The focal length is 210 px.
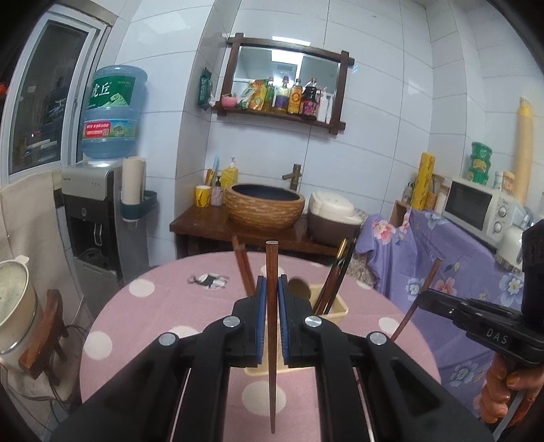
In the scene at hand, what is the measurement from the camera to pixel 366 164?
1.192m

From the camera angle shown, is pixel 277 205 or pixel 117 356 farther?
pixel 277 205

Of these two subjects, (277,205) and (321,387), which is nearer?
(321,387)

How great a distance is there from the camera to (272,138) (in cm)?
113.9

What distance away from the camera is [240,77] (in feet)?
3.292

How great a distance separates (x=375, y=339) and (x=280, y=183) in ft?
3.981

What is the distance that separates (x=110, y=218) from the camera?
23.54 inches

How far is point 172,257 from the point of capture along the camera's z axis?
3.146 feet

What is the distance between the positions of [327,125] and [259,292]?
3.807 feet

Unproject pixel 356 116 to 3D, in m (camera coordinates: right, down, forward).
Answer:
(0.522, -0.690, 1.078)

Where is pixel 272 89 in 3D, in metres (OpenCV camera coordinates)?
(0.001, -0.765, 0.969)

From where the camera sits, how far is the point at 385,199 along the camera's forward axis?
4.180 feet

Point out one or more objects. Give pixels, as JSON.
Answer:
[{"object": "basket", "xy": [336, 309]}, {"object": "brown chopstick", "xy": [272, 340]}]

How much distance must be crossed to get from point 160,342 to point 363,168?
4.486 ft

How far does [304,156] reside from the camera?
1179 mm

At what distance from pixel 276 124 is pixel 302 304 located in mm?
1199

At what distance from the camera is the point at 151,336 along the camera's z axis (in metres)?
0.317

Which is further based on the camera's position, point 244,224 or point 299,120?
point 299,120
